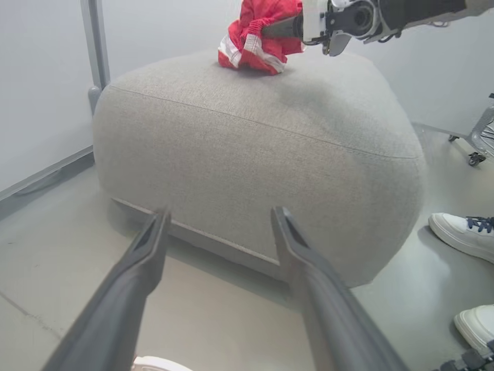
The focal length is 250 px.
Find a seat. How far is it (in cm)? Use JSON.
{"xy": [256, 154], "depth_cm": 33.2}
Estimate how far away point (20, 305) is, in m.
0.414
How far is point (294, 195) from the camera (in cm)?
33.1
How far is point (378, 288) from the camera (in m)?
0.512
